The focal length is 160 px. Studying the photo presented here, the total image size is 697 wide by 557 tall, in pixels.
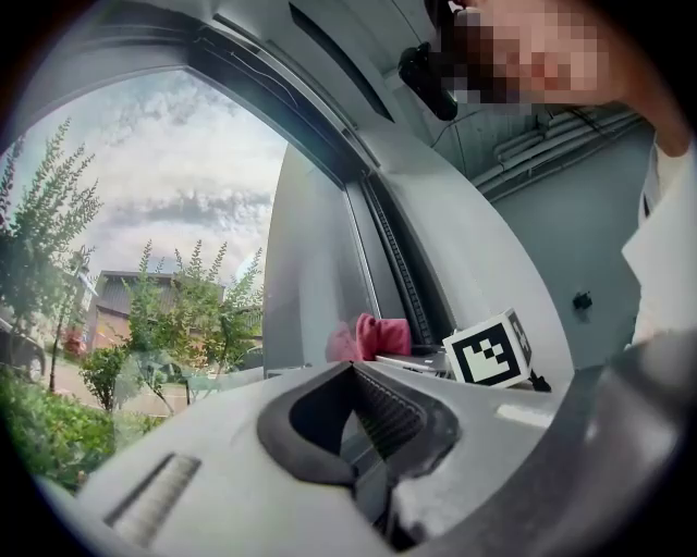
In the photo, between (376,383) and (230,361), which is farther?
(230,361)

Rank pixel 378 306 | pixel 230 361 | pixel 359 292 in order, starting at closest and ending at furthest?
pixel 378 306, pixel 359 292, pixel 230 361

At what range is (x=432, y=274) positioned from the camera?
1.188ft

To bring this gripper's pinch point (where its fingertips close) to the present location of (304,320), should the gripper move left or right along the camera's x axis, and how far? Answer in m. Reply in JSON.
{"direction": "left", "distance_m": 0.183}

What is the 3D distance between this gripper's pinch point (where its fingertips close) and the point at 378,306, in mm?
254

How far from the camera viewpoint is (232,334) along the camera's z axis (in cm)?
160.3

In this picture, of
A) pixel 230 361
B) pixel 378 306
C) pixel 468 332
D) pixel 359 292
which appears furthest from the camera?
pixel 230 361

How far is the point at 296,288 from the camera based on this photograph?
0.712m

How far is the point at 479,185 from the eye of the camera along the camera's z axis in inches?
48.66

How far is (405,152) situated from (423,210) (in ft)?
1.017

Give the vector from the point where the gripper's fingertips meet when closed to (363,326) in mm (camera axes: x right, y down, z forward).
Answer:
(13, 23, 142)

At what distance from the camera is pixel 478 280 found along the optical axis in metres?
0.304

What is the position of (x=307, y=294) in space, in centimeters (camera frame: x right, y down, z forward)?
(-16.7, 6.2, 63.9)

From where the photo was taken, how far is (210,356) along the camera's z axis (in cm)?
151.3

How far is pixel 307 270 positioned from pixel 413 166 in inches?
22.55

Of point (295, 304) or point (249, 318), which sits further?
point (249, 318)

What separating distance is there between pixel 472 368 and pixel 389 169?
0.666 m

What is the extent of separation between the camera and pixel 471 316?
0.972ft

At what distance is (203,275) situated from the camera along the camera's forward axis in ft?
5.182

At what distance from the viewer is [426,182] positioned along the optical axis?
1.457 ft

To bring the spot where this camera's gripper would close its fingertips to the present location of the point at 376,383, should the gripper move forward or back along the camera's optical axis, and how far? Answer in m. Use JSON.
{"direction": "back", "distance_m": 0.030}

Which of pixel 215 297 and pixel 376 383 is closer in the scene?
pixel 376 383

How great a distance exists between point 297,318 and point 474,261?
2.073 ft

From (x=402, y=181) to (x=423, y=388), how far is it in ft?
1.976

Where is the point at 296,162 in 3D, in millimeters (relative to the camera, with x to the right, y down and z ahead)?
(-520, -1146, 1381)

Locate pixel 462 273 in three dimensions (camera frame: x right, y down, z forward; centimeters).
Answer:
(25.4, -1.1, 32.9)

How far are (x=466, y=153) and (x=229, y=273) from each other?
122.74 inches
